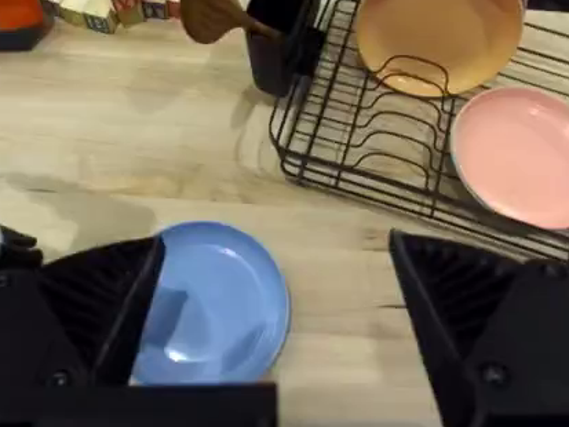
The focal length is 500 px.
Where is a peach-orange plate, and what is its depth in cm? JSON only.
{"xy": [442, 2], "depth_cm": 55.0}
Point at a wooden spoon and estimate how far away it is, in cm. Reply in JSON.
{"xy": [212, 13], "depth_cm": 42.8}
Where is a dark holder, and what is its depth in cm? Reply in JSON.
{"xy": [283, 57], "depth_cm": 51.6}
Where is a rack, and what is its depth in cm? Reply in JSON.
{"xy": [360, 135], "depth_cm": 60.2}
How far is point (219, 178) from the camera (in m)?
0.571
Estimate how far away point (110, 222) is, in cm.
54.4
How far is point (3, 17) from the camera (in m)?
0.583
